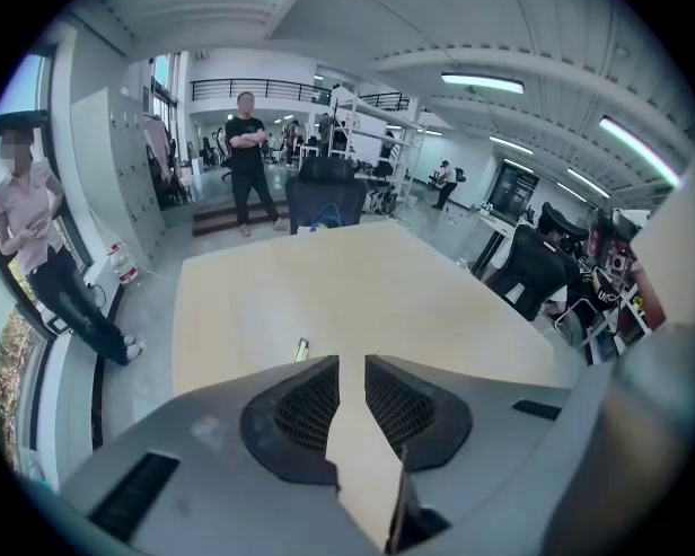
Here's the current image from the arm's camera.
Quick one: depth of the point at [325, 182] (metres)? 1.008
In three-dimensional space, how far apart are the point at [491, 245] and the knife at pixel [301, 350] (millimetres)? 2626
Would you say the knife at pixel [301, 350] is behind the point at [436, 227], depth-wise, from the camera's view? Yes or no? no
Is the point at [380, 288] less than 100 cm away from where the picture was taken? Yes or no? yes
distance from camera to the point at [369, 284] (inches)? 21.3
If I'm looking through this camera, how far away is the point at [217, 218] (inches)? 82.9
